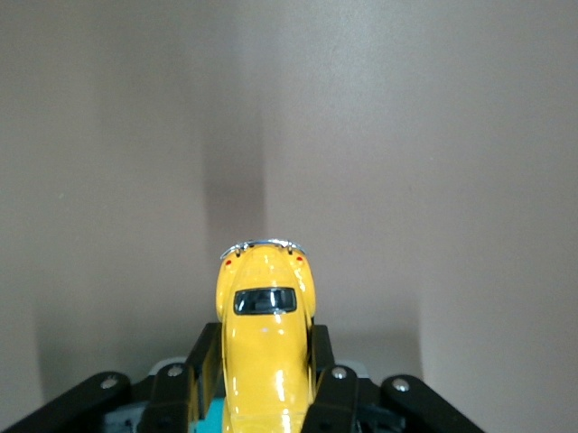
Q: Would you say the spot at (144,290) sits under 20 centimetres away from the camera?
A: no
Q: Need the closer of the spot at (89,407) and the spot at (176,183) to the camera.
A: the spot at (89,407)
Q: Determine whether the spot at (94,308) is positioned at a distance of less than 52 centimetres from the camera.
A: yes
Q: What's the camera's distance to the spot at (191,113) (cm)?
A: 28.4 centimetres
Q: Give me the depth of the spot at (130,161). Measure in cm.
A: 28.6 centimetres
Q: What distance is the spot at (419,179) from the camera at (cm)?
A: 29.6 centimetres
